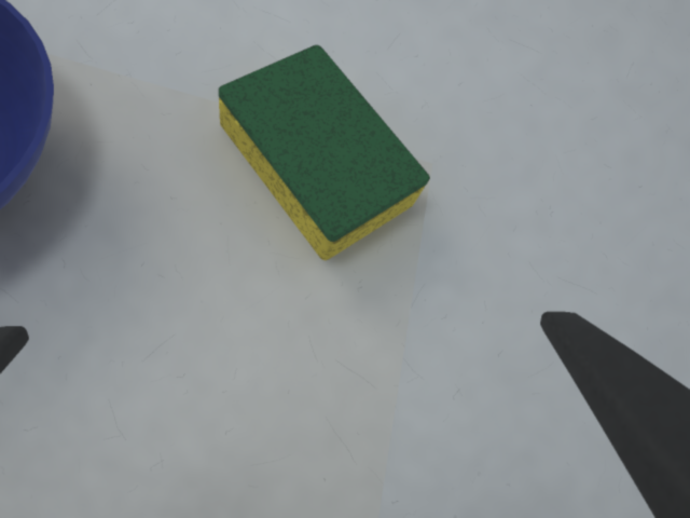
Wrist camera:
gap fingertips pixel <242, 251>: 18.2 centimetres
gap fingertips the sponge located at <320, 149>: 18.5 centimetres
gap fingertips pixel <235, 425>: 16.3 centimetres
gap fingertips pixel <618, 48>: 39.7 centimetres
